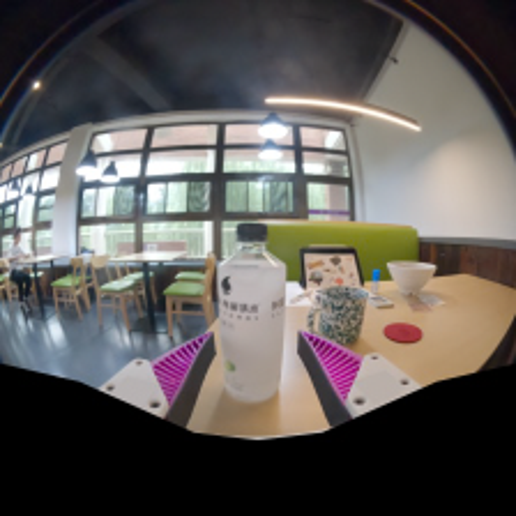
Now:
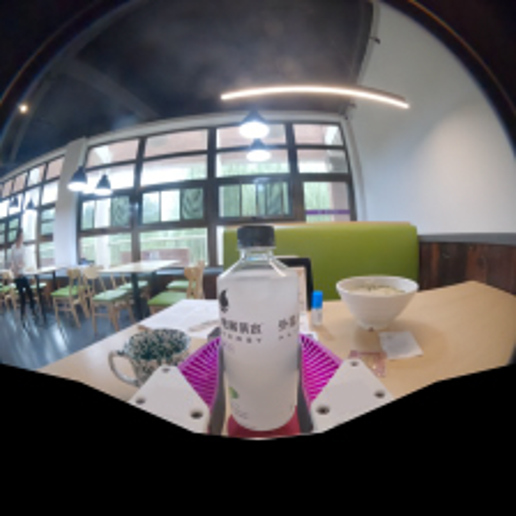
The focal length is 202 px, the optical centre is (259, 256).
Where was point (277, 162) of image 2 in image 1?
[283, 162]
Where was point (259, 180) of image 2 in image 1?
[265, 178]
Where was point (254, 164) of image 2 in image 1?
[261, 162]
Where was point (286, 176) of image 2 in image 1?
[291, 176]
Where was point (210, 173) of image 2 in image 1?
[218, 168]
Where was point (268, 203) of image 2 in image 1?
[273, 201]
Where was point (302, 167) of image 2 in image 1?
[307, 168]
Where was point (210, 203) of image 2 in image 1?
[217, 198]
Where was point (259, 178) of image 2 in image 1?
[265, 176]
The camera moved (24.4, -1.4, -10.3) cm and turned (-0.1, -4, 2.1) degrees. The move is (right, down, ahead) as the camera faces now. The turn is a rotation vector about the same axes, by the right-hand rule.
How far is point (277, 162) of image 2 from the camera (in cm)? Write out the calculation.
Match in image 1: (283, 162)
Lens distortion: too large to triangulate
Estimated depth: about 279.4 cm
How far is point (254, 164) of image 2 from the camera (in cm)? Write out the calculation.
Match in image 1: (261, 162)
Lens distortion: too large to triangulate
Estimated depth: about 279.1 cm
